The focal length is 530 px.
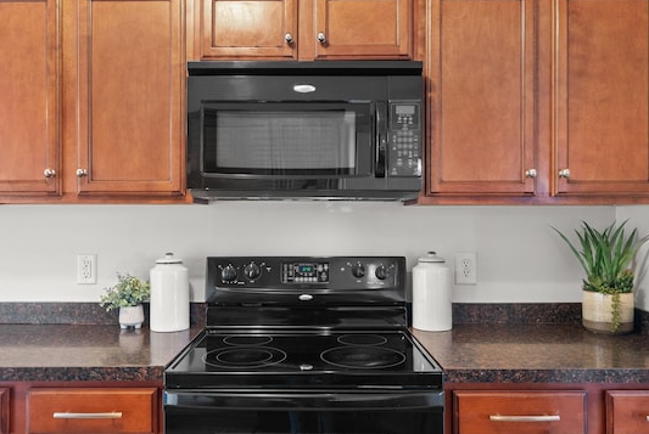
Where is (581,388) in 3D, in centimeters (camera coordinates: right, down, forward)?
(69, 46, 147)

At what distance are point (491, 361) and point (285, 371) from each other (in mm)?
583

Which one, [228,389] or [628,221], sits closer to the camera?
[228,389]

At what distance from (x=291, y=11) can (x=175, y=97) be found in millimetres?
484

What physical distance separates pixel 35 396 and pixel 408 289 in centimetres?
130

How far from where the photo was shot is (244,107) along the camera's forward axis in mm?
1716

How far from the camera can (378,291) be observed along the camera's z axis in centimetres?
200

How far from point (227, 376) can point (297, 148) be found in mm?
738

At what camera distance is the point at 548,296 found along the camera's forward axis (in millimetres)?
2108

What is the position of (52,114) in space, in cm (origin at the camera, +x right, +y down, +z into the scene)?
(-90, -34, 174)

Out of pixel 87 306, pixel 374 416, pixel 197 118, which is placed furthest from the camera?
pixel 87 306

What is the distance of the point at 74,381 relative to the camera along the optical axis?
4.70 feet

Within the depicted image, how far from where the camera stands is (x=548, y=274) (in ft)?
6.93

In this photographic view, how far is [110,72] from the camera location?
1748 mm

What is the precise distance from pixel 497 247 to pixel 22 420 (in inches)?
67.1

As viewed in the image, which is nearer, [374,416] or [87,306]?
[374,416]

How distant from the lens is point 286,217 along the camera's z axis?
2086 mm

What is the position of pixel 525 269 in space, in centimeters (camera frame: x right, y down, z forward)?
(78, 20, 211)

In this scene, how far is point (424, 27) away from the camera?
5.85ft

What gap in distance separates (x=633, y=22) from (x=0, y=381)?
7.31 ft

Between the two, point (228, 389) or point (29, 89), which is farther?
point (29, 89)

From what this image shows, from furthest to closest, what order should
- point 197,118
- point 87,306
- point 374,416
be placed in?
point 87,306
point 197,118
point 374,416

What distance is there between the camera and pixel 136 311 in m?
1.92
